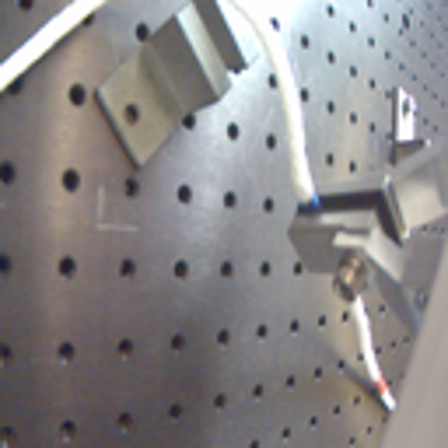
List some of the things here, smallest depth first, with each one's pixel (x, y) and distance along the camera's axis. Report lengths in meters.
1. white cable: [71, 15]; 0.117 m
2. metal bracket: [183, 68]; 0.136 m
3. metal bracket: [404, 106]; 0.275 m

